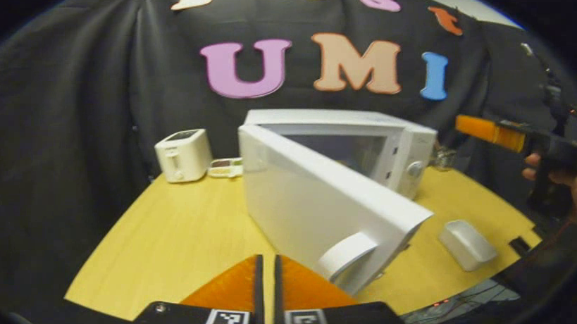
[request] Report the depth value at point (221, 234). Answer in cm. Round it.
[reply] The camera is 42 cm from point (221, 234).
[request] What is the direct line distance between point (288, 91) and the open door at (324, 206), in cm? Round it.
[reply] Looks like 65 cm.
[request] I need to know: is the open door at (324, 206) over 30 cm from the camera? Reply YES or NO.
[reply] NO
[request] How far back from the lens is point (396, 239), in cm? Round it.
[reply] Approximately 12 cm.
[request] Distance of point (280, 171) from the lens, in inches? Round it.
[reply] Maybe 11 in.
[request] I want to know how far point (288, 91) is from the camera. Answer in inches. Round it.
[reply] The depth is 30 in.
